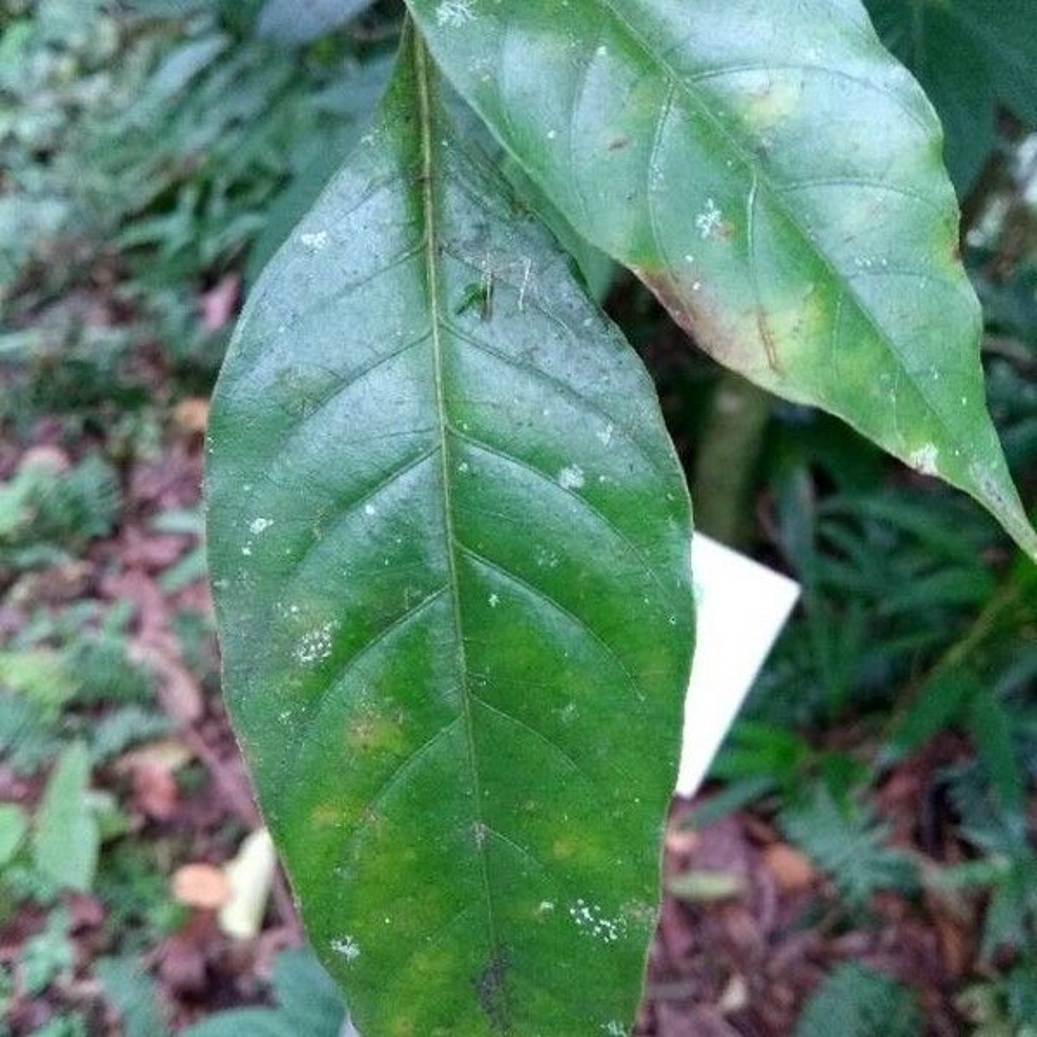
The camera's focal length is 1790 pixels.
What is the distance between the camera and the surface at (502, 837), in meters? Maybe 0.304 m.
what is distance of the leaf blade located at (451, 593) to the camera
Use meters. 0.302 m.
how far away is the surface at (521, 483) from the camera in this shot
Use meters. Its depth is about 0.304 m.
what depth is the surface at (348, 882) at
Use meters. About 0.306 m from the camera.
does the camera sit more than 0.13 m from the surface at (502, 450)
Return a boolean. True
